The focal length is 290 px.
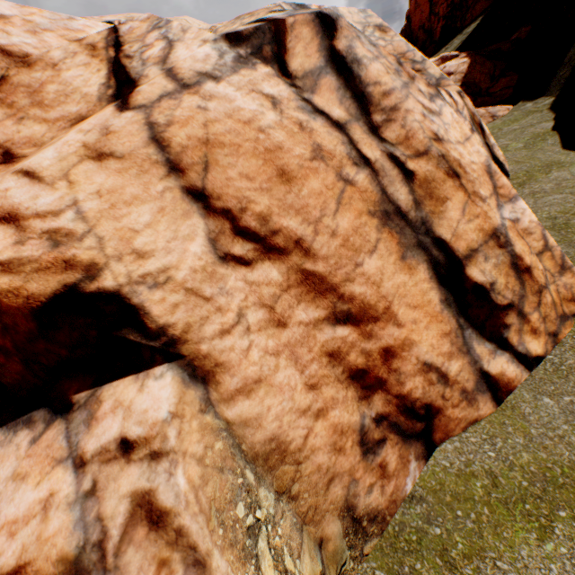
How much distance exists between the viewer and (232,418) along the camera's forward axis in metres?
3.45

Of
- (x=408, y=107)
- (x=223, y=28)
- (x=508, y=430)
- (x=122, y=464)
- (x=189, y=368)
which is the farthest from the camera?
(x=223, y=28)

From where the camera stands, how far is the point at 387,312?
4.54 meters

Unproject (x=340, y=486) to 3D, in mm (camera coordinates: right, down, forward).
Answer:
(737, 2744, 3965)

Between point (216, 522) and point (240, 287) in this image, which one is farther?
point (240, 287)

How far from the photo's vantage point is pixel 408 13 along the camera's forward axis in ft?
140

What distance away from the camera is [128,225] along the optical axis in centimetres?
336

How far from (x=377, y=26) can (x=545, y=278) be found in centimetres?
764

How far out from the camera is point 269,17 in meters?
5.25

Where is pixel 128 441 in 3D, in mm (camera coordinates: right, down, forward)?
(-1487, 1445, 2695)

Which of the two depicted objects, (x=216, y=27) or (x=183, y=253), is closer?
(x=183, y=253)

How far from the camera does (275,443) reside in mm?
3646

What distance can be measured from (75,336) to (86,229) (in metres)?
1.17

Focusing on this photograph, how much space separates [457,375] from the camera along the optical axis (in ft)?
15.8

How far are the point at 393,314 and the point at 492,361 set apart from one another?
85.6 inches

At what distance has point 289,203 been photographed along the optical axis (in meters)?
4.21

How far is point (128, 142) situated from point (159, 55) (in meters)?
2.08

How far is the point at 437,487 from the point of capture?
4.32 metres

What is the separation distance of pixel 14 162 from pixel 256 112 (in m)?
3.36

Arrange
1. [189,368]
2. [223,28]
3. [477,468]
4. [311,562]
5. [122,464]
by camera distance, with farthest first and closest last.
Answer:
1. [223,28]
2. [477,468]
3. [311,562]
4. [189,368]
5. [122,464]

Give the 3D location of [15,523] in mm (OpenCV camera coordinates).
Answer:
(-2385, 2070, 2523)

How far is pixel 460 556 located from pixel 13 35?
1005 cm

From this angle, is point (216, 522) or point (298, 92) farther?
point (298, 92)
